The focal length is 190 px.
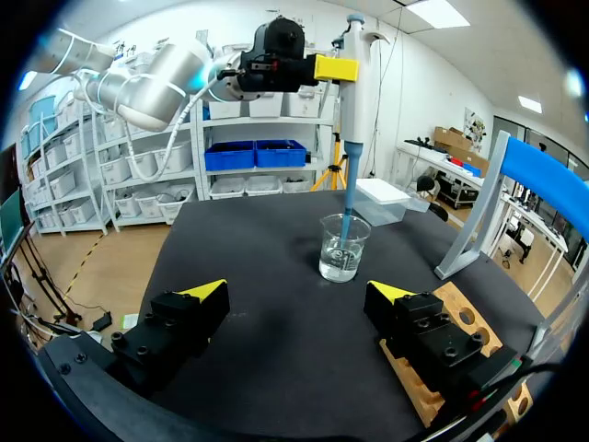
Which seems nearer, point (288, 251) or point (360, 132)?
point (360, 132)

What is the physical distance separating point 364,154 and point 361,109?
2.409 metres

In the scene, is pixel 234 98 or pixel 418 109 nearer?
pixel 234 98

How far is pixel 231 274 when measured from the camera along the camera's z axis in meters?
0.270

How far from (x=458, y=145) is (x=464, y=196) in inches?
34.03

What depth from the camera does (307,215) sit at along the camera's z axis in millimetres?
435

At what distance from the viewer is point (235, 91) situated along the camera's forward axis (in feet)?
0.831

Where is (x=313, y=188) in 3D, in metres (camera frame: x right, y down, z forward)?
(0.136, -0.240, 1.751)

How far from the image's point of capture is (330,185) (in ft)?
5.786

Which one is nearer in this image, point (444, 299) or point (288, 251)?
point (444, 299)

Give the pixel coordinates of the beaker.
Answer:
[342,251]

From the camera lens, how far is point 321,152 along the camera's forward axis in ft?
6.819

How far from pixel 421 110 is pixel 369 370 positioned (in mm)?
3262

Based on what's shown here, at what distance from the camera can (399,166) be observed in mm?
2511

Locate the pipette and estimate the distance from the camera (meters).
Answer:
(356,84), 0.148 meters

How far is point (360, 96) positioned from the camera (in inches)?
6.05

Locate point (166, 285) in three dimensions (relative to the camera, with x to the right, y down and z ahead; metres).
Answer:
(-0.198, 0.107, 0.227)

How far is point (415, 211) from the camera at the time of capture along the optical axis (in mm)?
477

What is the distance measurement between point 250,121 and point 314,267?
4.598 ft
